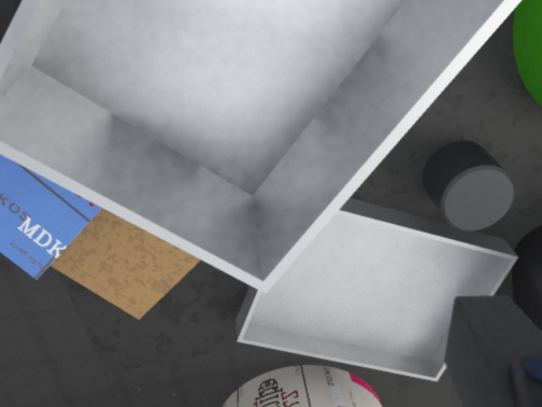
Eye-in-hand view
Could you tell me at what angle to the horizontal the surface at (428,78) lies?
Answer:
90 deg
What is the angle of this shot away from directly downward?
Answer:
30 deg
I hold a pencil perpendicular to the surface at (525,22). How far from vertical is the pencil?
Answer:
90 deg
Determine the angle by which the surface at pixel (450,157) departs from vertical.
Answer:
0 deg
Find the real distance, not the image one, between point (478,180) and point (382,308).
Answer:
87mm
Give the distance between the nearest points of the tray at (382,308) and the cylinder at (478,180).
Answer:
10mm
